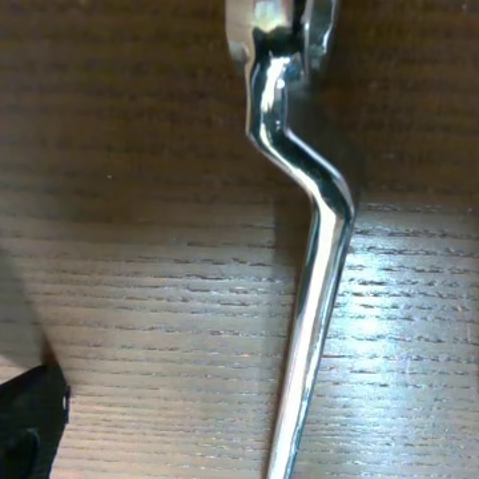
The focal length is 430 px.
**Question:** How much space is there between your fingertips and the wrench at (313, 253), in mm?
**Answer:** 38mm.

